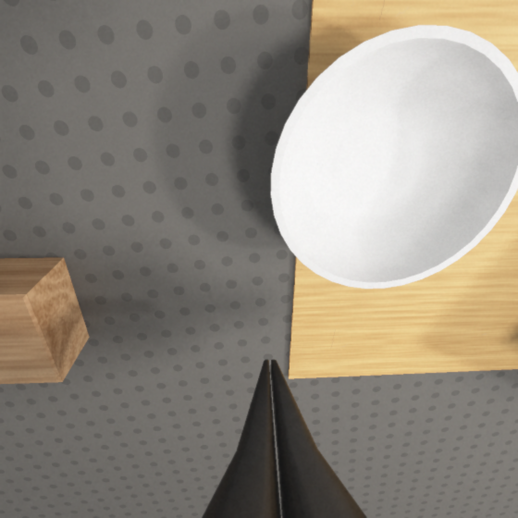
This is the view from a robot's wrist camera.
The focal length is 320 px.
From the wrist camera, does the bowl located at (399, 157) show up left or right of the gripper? right
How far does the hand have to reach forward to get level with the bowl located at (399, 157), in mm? 38
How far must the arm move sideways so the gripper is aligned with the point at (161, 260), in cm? left: 5
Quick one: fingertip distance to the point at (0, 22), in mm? 164
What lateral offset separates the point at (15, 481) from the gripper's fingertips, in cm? left: 19
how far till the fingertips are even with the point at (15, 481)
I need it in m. 0.03
